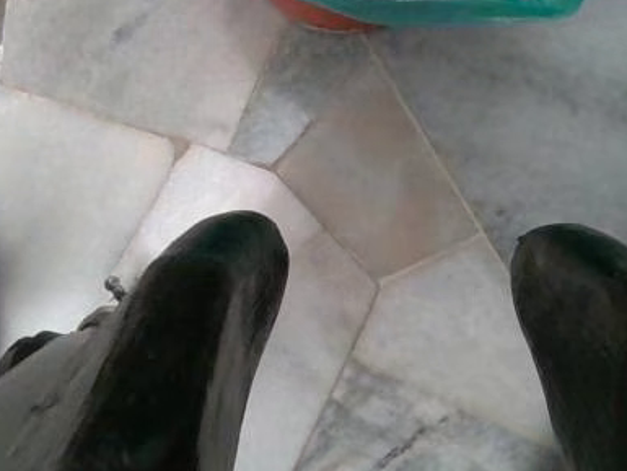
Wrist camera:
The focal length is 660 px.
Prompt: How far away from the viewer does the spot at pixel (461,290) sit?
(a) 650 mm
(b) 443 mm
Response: (a) 650 mm

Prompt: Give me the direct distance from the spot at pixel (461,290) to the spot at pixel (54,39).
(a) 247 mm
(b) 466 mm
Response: (b) 466 mm

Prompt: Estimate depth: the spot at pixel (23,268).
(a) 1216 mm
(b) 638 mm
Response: (b) 638 mm

